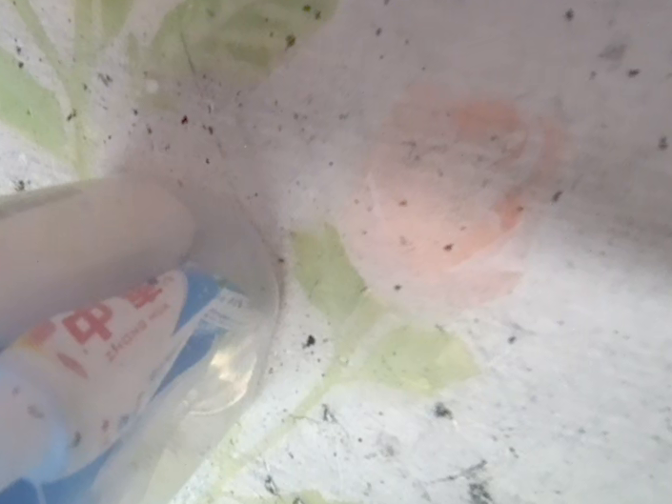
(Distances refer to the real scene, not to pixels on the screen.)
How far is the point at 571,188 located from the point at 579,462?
61mm

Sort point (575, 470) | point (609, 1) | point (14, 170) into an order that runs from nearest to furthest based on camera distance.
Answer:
point (609, 1)
point (575, 470)
point (14, 170)

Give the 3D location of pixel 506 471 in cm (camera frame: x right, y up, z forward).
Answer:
(4.1, -5.2, 16.9)

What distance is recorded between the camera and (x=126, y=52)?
173 mm

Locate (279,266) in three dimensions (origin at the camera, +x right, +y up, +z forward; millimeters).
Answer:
(-16, -4, 173)

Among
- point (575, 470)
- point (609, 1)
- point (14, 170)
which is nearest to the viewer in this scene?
point (609, 1)

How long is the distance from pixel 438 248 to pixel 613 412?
0.052 m

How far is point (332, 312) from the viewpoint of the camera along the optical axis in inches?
6.78

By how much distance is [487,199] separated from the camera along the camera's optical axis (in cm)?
15.6

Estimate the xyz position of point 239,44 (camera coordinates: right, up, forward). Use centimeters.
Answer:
(-2.5, 4.7, 16.4)

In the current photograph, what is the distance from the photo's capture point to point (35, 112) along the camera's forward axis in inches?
7.29

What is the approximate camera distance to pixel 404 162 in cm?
15.9

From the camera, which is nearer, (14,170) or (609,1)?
(609,1)

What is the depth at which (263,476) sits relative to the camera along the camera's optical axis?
0.190 metres

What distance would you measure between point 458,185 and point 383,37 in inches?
1.39

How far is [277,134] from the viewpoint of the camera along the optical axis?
6.54 inches

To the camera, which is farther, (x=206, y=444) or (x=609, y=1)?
(x=206, y=444)

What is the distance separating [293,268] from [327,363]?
26 mm

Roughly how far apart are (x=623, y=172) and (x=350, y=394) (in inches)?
3.12

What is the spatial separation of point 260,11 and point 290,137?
28 millimetres

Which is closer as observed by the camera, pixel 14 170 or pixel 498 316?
pixel 498 316

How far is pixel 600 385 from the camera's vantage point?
0.158 metres

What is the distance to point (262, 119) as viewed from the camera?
0.546 ft
